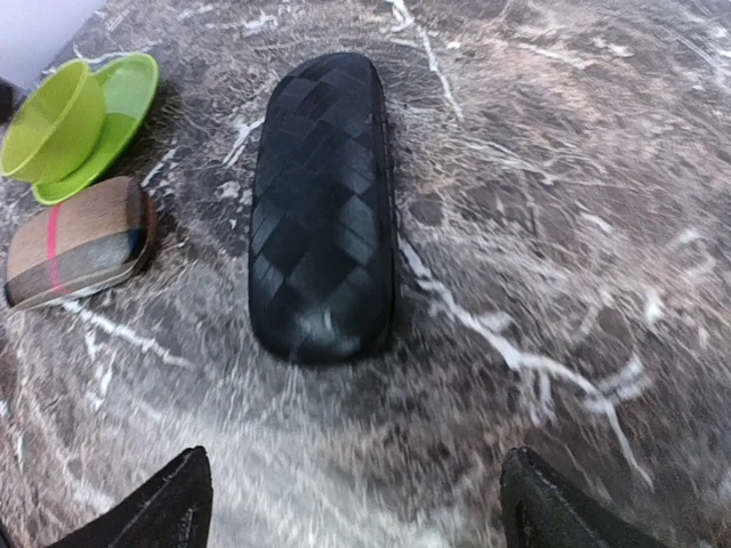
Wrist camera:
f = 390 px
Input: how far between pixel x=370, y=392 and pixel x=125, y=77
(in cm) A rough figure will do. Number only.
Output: 32
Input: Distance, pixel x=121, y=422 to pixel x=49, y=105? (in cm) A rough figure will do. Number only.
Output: 28
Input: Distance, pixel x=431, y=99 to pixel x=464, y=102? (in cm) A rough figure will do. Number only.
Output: 2
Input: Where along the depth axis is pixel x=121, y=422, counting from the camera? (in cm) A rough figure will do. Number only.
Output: 18
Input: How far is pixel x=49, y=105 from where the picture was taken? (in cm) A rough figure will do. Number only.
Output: 25
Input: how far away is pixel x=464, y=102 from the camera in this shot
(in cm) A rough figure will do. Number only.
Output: 19
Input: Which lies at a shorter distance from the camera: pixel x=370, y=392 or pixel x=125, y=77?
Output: pixel x=370, y=392
